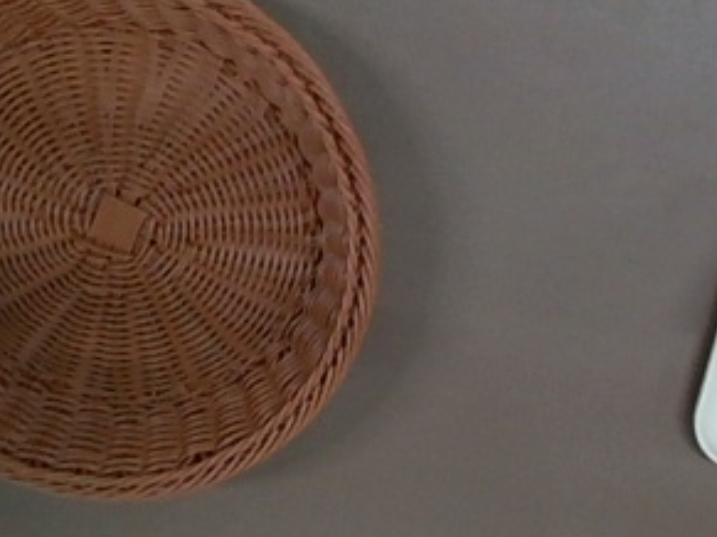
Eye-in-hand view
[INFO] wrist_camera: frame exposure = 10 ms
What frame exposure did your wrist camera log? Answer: The logged frame exposure was 10 ms.
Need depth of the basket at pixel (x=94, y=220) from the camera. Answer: Approximately 55.6 centimetres.
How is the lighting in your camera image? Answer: Dim and soft
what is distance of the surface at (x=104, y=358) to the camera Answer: Approximately 57.8 centimetres.
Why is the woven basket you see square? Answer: The woven basket isn't square; it's round.
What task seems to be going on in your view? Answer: Unclear; no handling is visible
